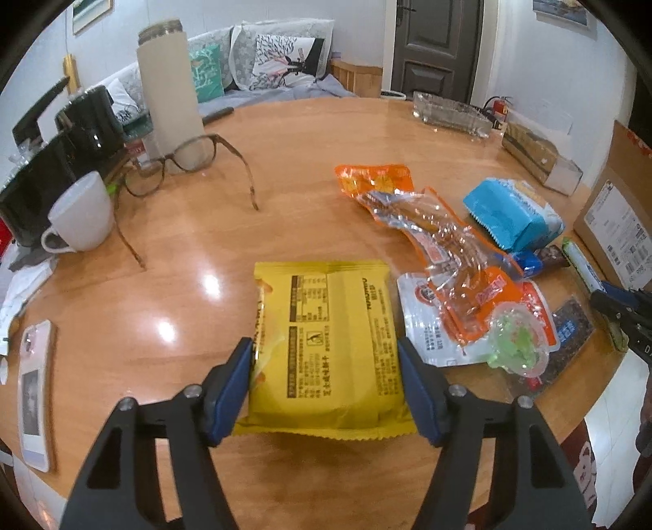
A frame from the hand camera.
<question>What's the depth to the yellow snack pack @ (326, 347) (cm)?</question>
<answer>10.8 centimetres.</answer>
<question>How far into the scene is the point at (319, 138), counting from the camera (cm)?</question>
<answer>30.4 centimetres.</answer>
<question>Is the table @ (204, 228) more in the foreground than the point at (356, 357)? True or false?</question>
<answer>False.</answer>
<question>How far is the point at (461, 338) from me, looking through this camera (cm)?</question>
<answer>12.0 centimetres.</answer>
<question>How far away does the point at (384, 132) sit from the point where this was shot (cm)?</question>
<answer>32.8 centimetres.</answer>
<question>I'm wondering how far the yellow snack pack @ (326, 347) is from the table @ (204, 228). (Unit: cm)</question>
<answer>15.0 centimetres.</answer>
<question>Now find how far the point at (384, 132) is from the point at (319, 138). (Unit: cm)</question>
<answer>10.5 centimetres.</answer>
<question>Could you estimate how far the point at (363, 316) is from the camera (cm)?</question>
<answer>11.8 centimetres.</answer>
